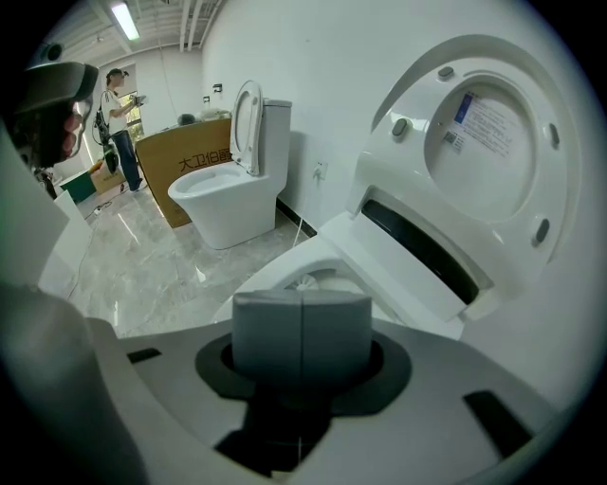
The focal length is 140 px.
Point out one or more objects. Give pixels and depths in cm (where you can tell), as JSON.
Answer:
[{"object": "cardboard box", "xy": [194, 156], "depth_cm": 66.9}, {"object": "toilet lid", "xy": [492, 180]}]

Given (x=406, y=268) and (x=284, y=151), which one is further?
(x=284, y=151)

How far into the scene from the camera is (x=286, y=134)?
53.6 cm

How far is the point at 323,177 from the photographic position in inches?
24.69

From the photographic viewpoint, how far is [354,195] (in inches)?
11.82

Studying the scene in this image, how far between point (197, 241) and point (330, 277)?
33.65 inches

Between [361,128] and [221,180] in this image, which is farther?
[221,180]

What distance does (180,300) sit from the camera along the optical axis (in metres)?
0.530

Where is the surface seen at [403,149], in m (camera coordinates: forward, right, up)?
(0.190, 0.171, 0.155)

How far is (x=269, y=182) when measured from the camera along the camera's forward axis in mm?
653

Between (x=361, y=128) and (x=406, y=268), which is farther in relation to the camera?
(x=361, y=128)

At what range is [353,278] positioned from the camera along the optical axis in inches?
14.48

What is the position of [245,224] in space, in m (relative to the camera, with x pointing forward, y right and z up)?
(0.742, -0.314, 0.088)

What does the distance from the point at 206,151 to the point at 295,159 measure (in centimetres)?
56.1

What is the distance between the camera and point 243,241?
821 mm

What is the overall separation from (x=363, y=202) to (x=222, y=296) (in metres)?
0.680

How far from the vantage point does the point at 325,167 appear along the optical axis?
591 mm

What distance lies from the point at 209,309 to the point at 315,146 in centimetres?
87.6
